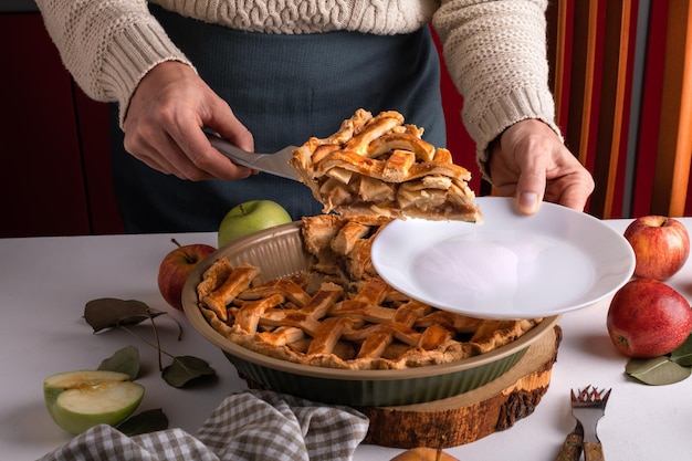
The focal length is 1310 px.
How big is the green apple half at pixel <91, 398> along its longest side?
0.07m.
Longest side of the slice of apple pie at pixel <384, 171> — how long?
0.14m.
Give me a length estimate for the white ceramic plate.
0.20m.
How big is the apple pie at pixel <339, 307> along its longest side?
0.25m.
Depth reading at the apple pie at pixel <339, 307>?
1.01m.
